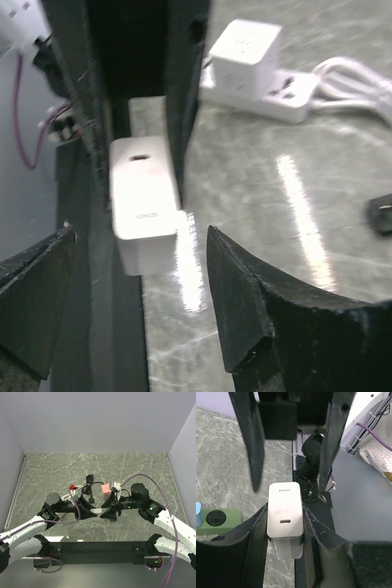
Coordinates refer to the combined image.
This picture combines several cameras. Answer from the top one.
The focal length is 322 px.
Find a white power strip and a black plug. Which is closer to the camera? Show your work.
White power strip: pixel (290, 95), depth ≈ 37.6 cm
Black plug: pixel (385, 212), depth ≈ 29.9 cm
Comparison: 29.9 < 37.6
Closer to the camera: black plug
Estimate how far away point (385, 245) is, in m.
0.306
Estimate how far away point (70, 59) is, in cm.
14.0
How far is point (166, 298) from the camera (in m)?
0.359
